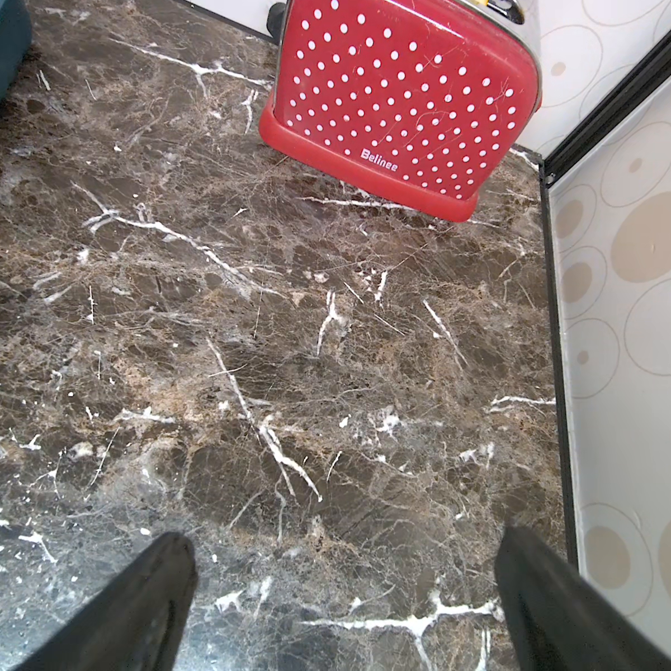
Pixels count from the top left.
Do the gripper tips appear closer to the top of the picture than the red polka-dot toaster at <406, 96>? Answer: no
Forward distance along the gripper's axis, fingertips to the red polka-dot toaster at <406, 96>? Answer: approx. 0.351 m
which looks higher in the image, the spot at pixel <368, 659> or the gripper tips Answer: the gripper tips
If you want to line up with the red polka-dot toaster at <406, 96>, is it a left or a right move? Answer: right
